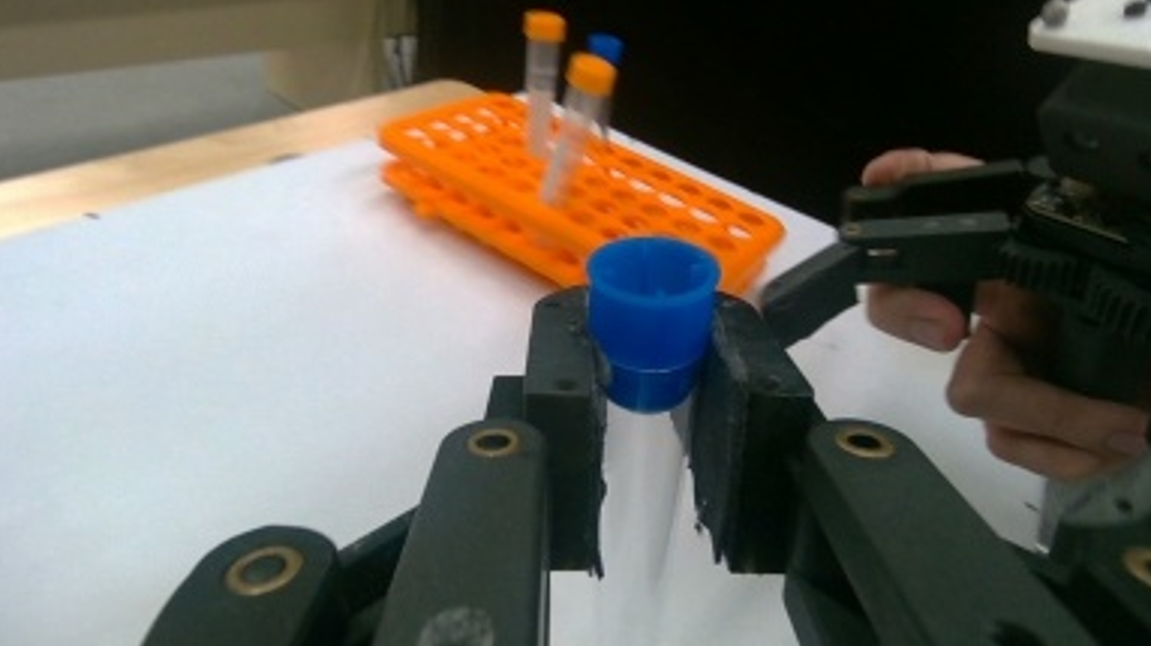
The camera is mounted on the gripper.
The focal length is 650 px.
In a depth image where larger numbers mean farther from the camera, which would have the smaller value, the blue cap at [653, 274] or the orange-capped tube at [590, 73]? The blue cap.
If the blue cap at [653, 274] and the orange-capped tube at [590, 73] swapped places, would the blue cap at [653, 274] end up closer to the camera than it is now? No.
